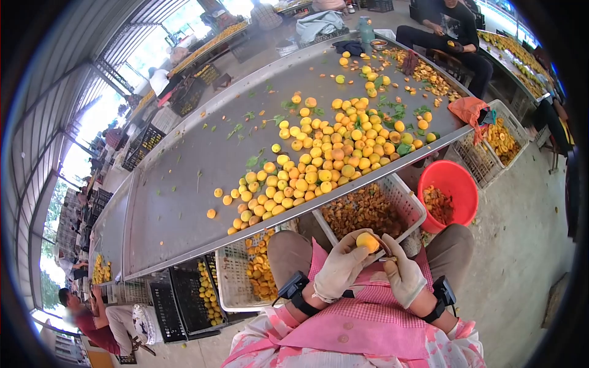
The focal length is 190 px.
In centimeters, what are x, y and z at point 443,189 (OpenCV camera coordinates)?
(75.2, -2.8, 72.7)

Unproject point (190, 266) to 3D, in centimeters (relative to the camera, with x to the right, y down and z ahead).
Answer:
(-69.8, 48.6, 108.8)

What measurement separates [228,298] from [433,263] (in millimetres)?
825

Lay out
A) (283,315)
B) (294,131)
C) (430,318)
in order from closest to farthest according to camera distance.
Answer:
(430,318) < (283,315) < (294,131)

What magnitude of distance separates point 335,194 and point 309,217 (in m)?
0.505

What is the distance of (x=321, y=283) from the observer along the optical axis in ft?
1.039

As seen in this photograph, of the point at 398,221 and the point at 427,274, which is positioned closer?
the point at 427,274

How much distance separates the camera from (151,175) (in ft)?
3.807

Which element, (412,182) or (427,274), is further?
(412,182)

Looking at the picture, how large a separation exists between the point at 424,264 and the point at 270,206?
53.3 centimetres

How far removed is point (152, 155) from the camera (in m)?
1.301

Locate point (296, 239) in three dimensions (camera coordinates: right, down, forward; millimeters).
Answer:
(11, 135, 572)

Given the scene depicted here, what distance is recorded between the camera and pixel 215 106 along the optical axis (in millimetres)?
1134

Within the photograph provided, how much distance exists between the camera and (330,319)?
270 mm

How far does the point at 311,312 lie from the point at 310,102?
0.766m

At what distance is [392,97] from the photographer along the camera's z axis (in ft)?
2.106

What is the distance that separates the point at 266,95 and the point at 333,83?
384 mm

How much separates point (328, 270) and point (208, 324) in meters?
1.042

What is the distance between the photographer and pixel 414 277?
255mm

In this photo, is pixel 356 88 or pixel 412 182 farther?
pixel 412 182

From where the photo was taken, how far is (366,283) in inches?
16.53

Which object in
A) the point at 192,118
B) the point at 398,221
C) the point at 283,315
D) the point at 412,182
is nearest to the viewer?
the point at 283,315

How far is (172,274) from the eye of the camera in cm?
91.4
